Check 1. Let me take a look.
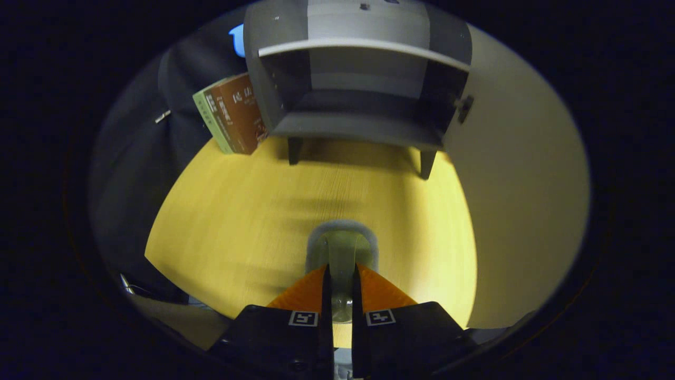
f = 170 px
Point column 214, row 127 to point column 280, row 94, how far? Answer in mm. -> 239 mm
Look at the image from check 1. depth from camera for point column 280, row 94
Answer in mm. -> 264 mm
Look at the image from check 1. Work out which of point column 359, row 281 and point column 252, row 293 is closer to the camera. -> Point column 359, row 281
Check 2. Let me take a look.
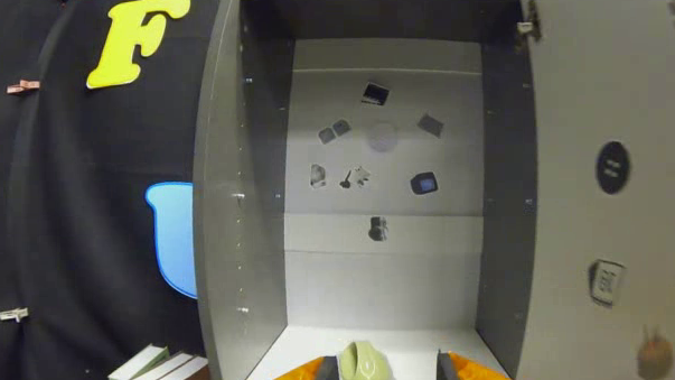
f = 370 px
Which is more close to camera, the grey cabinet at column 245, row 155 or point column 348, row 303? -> The grey cabinet at column 245, row 155
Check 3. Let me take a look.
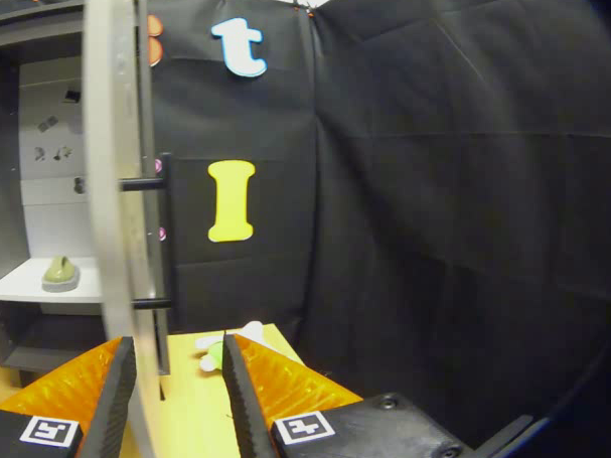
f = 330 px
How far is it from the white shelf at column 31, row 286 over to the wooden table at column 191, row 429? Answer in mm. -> 464 mm
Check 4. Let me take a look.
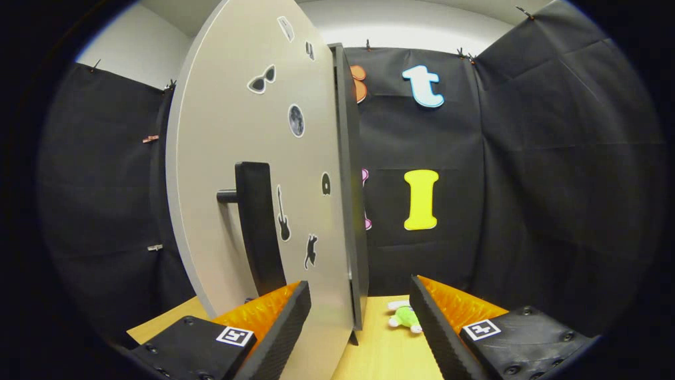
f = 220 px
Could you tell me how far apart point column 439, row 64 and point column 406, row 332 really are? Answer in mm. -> 1481 mm
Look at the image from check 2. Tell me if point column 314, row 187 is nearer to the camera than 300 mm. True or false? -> False
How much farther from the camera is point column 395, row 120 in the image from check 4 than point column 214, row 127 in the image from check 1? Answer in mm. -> 664 mm
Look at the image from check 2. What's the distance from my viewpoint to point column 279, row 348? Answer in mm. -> 522 mm
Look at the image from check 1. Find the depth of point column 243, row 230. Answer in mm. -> 297 mm
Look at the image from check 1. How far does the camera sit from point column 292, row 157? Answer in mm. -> 368 mm
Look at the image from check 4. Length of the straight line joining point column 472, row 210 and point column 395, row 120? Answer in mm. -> 662 mm
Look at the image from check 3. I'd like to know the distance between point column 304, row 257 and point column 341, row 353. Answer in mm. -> 497 mm
